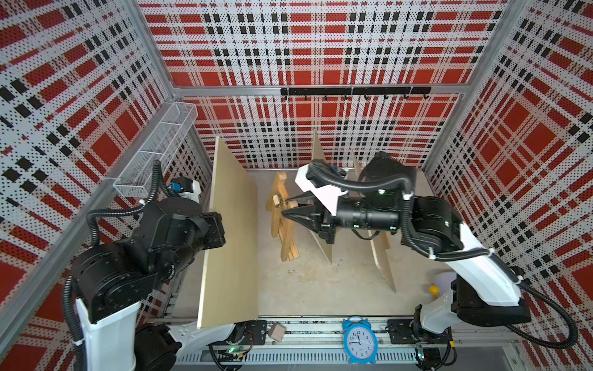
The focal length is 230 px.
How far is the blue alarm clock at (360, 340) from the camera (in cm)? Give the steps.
Real size ≈ 10.1 cm
Edge pixels: (344, 341), (376, 338)
Size in pixels = √((376 - 344)² + (341 - 338)²) = 32 px
Distance from the camera = focal length · real size / size in pixels = 230 · 10.1 / 32 = 72.6 cm
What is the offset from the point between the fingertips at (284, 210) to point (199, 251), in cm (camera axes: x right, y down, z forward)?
-15.8, 7.7, -1.2
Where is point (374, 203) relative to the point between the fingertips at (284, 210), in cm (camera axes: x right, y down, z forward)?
14.3, -1.9, -10.6
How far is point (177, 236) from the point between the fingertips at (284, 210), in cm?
18.3
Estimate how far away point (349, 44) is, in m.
0.798
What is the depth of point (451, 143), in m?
1.064
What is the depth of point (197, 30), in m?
0.763
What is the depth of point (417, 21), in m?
0.752
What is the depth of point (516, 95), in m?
0.729
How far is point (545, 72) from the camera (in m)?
0.638
